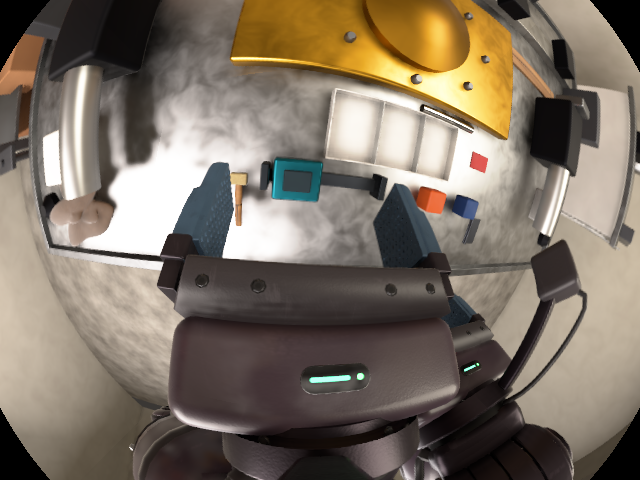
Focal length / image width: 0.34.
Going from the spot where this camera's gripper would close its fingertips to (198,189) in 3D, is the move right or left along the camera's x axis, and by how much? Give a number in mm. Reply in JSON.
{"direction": "left", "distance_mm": 51}

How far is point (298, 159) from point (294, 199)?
7.6 centimetres

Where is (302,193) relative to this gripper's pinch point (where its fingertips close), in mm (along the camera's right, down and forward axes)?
(-27, -60, 273)

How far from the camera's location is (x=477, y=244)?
0.639 metres

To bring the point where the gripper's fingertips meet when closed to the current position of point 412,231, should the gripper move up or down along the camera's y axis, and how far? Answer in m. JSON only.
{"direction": "down", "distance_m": 0.023}

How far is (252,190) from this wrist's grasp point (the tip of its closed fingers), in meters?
0.361

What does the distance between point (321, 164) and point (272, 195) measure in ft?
0.353

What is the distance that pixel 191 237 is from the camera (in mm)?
73

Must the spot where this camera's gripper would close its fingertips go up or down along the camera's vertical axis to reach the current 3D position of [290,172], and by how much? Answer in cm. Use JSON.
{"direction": "up", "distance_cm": 9.3}

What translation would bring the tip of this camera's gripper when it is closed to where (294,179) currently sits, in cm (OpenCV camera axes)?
(-4.0, -8.1, 25.0)

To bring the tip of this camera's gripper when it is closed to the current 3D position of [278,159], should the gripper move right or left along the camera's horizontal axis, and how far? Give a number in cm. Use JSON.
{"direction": "left", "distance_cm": 6.9}

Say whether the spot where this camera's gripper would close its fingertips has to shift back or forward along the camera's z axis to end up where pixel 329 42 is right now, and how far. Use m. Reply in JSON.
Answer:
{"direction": "forward", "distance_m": 0.167}

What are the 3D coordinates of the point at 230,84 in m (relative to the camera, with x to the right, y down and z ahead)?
(-0.183, -0.318, 0.340)

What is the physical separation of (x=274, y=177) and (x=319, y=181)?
0.084 metres

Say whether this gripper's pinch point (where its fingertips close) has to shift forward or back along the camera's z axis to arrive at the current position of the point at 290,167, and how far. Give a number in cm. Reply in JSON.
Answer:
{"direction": "forward", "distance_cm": 24.8}

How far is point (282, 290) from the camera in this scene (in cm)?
6.3

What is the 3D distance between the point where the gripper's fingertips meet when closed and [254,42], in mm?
390

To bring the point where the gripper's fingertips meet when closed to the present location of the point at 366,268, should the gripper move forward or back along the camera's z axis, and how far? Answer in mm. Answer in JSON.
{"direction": "back", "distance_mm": 55}

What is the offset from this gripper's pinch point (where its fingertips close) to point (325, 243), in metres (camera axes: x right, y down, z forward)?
(0.019, 0.036, 0.408)

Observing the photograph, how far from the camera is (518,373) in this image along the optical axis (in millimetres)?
63
